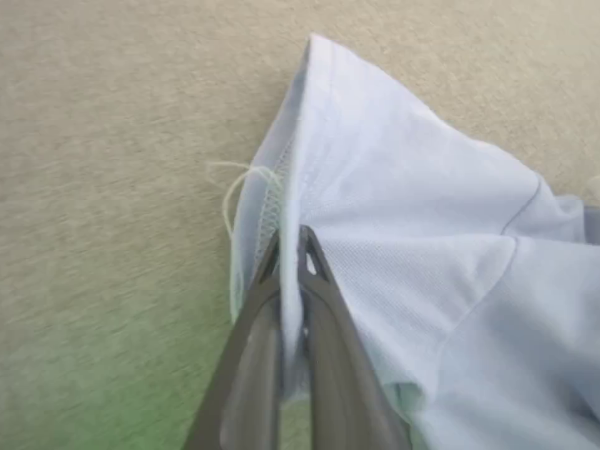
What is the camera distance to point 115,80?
114 millimetres

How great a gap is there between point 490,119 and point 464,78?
0.094 ft

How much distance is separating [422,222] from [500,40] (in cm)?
14.9

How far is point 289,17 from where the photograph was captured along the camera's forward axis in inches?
6.00

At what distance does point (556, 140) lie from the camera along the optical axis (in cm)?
18.4

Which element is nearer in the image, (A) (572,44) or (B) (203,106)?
(B) (203,106)

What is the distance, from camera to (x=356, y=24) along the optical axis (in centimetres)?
16.6

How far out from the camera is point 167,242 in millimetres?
102

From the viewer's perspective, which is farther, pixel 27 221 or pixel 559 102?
pixel 559 102

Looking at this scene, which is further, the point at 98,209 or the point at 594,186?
the point at 594,186

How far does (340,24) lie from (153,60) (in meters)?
0.101

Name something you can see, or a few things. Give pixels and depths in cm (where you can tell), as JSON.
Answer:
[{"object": "loose thread", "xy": [234, 187]}, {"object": "shirt", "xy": [446, 206], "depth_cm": 16.4}]

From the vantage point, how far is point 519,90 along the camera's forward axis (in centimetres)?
18.9

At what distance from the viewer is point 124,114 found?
11.2cm

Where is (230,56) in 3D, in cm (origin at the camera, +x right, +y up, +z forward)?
(-3.1, 7.6, 13.3)

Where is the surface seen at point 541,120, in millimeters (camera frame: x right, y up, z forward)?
(146, 63, 186)

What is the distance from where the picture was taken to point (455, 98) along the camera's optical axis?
0.548 feet

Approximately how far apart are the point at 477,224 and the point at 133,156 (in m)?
0.174
